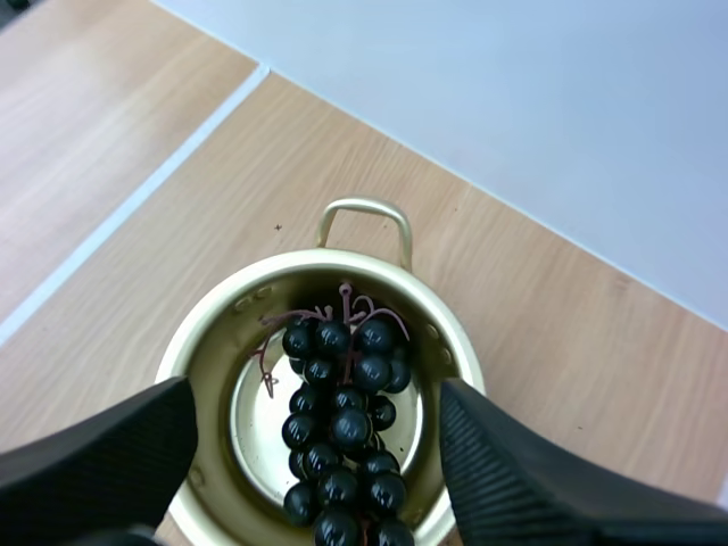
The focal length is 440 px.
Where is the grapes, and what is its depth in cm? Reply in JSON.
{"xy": [340, 427], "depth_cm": 22.0}
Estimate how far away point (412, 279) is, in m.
0.24
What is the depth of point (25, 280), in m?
0.32
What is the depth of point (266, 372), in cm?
28.6
